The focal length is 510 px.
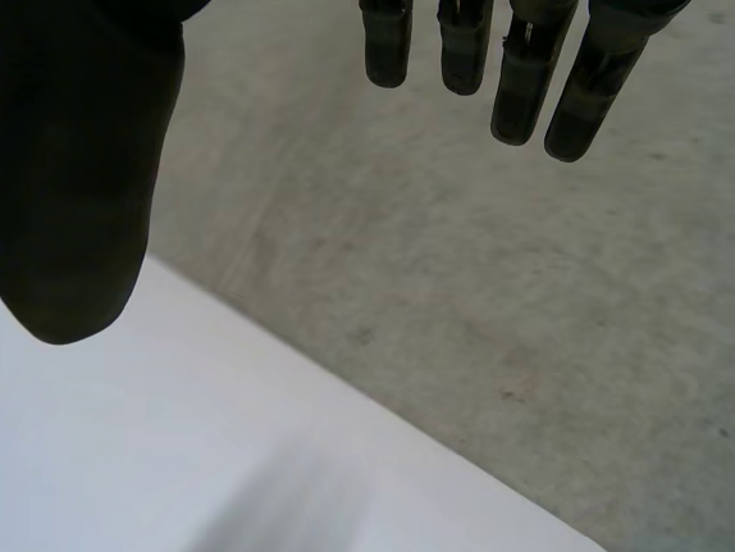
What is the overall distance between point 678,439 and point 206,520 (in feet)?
1.80

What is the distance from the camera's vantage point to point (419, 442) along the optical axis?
660 millimetres

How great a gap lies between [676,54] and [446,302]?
384 mm

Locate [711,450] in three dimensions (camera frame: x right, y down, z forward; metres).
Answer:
(0.415, 0.210, 0.609)

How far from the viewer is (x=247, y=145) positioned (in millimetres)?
681

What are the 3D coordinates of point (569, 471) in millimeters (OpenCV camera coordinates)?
(260, 253, 653)

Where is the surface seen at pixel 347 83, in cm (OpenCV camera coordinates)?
(-2.5, -24.5, 63.7)

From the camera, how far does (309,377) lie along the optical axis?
66.6 cm

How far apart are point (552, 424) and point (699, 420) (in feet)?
0.55

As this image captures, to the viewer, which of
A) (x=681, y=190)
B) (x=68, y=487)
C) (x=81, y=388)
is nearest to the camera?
(x=68, y=487)

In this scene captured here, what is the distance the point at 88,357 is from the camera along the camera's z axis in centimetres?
49.8

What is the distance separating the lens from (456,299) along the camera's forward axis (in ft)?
2.13

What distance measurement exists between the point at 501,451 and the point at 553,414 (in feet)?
0.28

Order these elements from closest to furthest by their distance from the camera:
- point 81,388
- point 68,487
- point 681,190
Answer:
point 68,487
point 81,388
point 681,190

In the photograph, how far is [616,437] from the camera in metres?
0.63

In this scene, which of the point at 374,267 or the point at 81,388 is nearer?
the point at 81,388

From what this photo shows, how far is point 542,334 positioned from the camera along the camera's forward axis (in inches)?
24.90

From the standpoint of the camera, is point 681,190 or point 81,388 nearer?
point 81,388

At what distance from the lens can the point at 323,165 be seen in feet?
2.17

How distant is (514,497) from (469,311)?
24.8cm

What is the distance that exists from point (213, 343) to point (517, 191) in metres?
0.42

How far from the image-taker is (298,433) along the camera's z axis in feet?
1.85

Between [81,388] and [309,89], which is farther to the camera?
[309,89]
